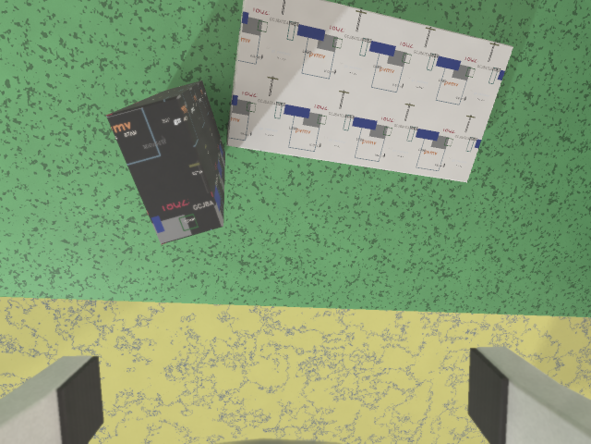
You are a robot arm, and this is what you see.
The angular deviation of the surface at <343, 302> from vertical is 90 deg.
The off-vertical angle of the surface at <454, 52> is 90 deg.
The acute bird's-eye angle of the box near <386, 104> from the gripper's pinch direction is 12 deg.
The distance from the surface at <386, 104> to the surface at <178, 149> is 178 mm.
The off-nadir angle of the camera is 23 deg.
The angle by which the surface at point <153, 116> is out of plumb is 90 deg.
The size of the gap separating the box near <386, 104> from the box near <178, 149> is 5 mm.
